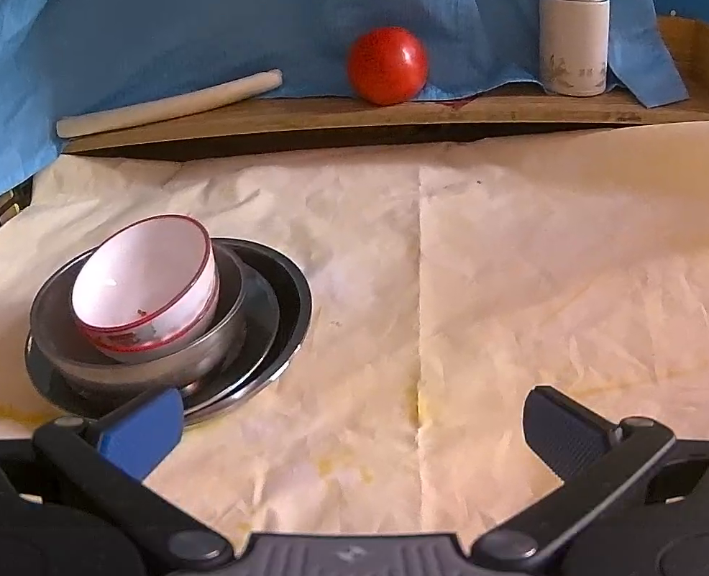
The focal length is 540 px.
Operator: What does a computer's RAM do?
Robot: It temporarily holds the data and programs the computer is currently using.
Operator: How far does the camera sit from the white flask at (574,32)? Report lengths in centimeters.
Robot: 40.2
Operator: Can you tell me whether the red tomato at (388,65) or the steel bowl at (196,345) is closer to the camera?
Robot: steel bowl
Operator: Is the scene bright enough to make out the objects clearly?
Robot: Yes, the scene is well lit and the objects are easy to make out.
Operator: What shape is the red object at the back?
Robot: Round, like a ball
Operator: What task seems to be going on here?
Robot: Stacking or unstacking dishes
